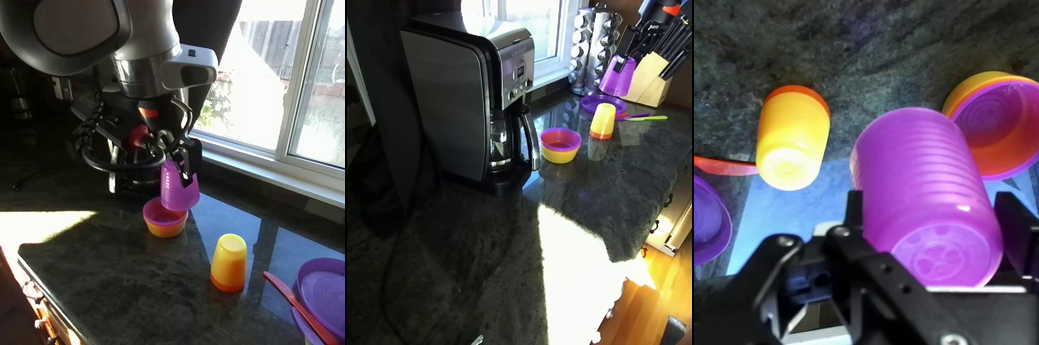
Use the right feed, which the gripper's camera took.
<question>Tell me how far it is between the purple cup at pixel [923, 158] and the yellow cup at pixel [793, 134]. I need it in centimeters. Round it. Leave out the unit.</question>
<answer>18</answer>
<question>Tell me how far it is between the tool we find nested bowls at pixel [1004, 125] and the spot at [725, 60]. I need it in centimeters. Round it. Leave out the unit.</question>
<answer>32</answer>
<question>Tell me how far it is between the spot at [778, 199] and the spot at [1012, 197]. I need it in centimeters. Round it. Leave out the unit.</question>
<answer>37</answer>
